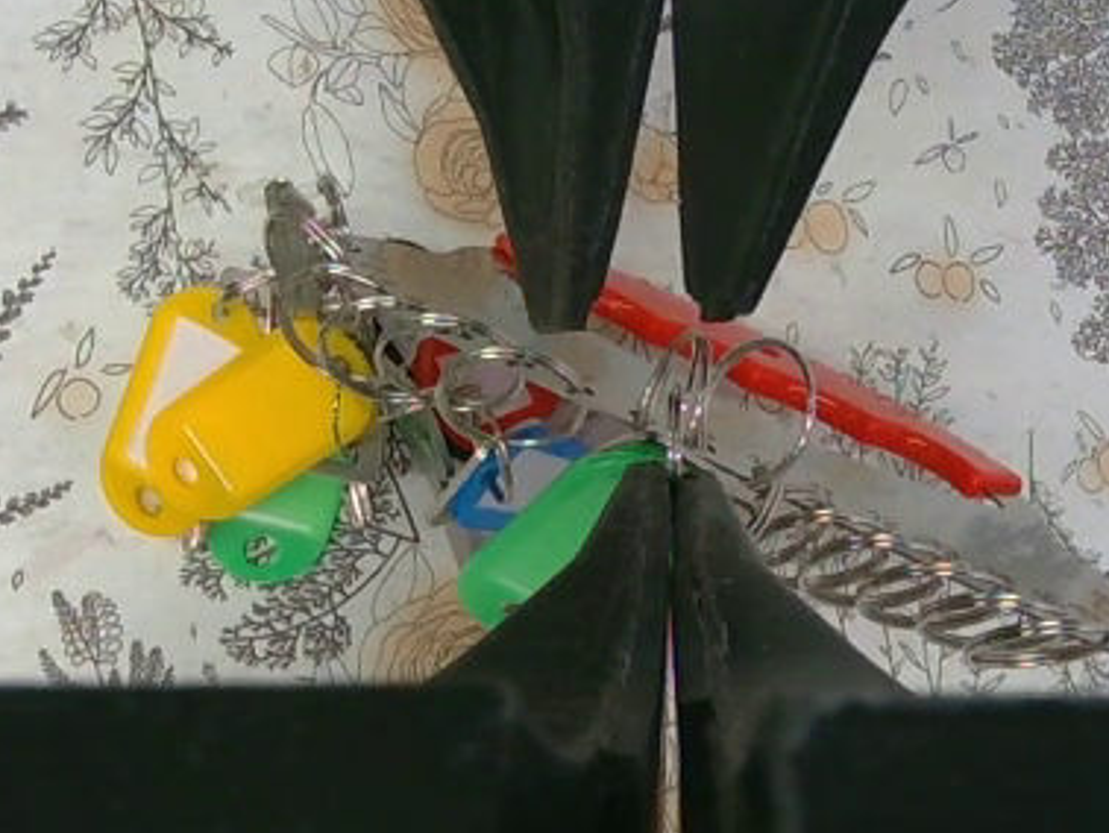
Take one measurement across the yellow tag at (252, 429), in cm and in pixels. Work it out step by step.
Real span ≈ 2.2 cm
Opposite edges: (213, 375), (289, 480)
Span in the image = √((289 - 213)² + (480 - 375)²) = 130 px
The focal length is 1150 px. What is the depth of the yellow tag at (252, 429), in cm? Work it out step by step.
Depth = focal length × real span / span in the image = 1150 × 2.2 / 130 = 19.5 cm
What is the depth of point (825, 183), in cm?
27.0
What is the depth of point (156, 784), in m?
0.032
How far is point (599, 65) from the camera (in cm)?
12.0
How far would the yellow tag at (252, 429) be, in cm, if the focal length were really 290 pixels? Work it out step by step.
Depth = focal length × real span / span in the image = 290 × 2.2 / 130 = 4.9 cm
